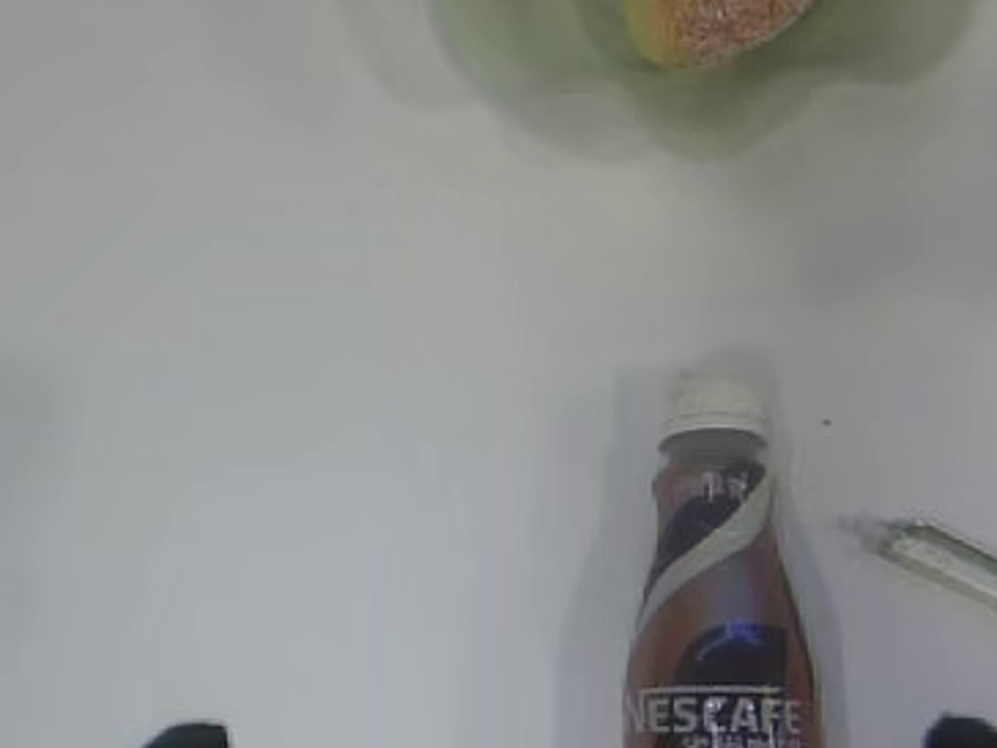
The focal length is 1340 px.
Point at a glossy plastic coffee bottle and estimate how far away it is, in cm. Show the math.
Position in the image: (727, 686)
Opposite edges: (625, 690), (814, 686)
Size in the image = √((814 - 625)² + (690 - 686)²) = 189 px
True size ≈ 5.4 cm
Depth = focal length · true size / size in the image = 1340 · 5.4 / 189 = 38.3 cm
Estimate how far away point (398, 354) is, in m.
0.449
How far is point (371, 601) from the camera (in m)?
0.435
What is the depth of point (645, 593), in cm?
40.6
